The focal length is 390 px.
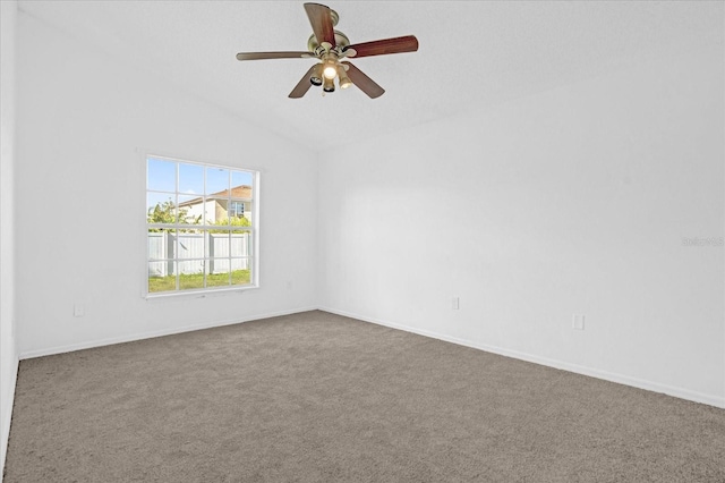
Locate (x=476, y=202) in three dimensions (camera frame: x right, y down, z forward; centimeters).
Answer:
(119, -41, 409)

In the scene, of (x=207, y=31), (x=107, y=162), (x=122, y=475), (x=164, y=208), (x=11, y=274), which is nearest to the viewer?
(x=122, y=475)

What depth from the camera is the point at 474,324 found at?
13.4ft

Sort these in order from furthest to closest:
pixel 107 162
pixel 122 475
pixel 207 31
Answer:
pixel 107 162 > pixel 207 31 > pixel 122 475

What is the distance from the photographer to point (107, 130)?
160 inches

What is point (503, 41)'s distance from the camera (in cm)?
297

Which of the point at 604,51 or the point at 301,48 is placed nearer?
the point at 604,51

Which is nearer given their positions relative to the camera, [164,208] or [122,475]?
[122,475]

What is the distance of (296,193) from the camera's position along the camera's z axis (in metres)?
5.75

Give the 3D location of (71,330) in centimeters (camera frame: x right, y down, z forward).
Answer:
(-288, 88, 388)

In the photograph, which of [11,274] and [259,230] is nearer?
[11,274]

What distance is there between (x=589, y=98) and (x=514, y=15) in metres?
1.10

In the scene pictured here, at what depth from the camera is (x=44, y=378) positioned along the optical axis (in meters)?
3.10

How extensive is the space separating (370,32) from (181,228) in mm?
3144

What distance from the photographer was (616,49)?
2.89 metres

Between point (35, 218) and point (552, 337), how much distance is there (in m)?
4.90

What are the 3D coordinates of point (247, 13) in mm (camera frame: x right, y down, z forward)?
(-926, -1839, 3148)

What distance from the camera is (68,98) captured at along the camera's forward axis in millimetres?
3846

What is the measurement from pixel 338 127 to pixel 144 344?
3.34 metres

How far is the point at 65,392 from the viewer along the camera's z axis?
281cm

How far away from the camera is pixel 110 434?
7.30 feet

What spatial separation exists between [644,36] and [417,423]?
304 cm

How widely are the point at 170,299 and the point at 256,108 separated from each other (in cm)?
251
